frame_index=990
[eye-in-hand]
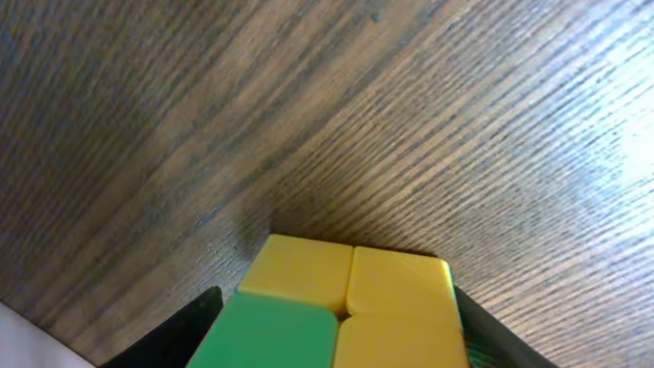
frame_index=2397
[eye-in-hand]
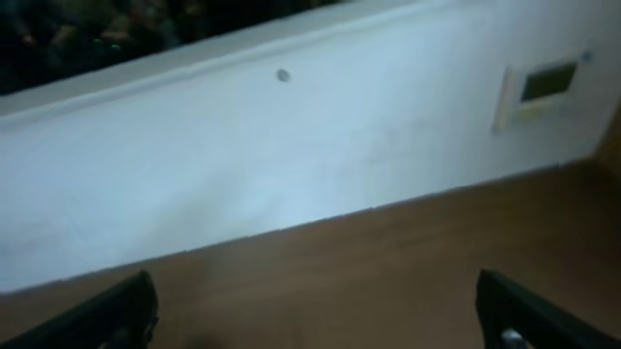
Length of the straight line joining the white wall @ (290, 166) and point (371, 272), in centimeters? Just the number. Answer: 24.1
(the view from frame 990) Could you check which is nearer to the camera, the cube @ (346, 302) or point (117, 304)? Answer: cube @ (346, 302)
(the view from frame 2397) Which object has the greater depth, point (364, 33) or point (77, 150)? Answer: point (77, 150)
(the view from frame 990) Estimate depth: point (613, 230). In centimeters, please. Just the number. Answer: 8.2
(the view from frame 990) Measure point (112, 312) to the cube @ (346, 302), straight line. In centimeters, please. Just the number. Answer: 10.3
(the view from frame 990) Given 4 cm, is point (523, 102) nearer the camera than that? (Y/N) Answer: N
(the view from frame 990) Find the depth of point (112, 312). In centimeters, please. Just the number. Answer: 12.5
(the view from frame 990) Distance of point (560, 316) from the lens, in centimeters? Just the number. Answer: 9.3
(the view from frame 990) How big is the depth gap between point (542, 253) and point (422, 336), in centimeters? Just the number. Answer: 2.2
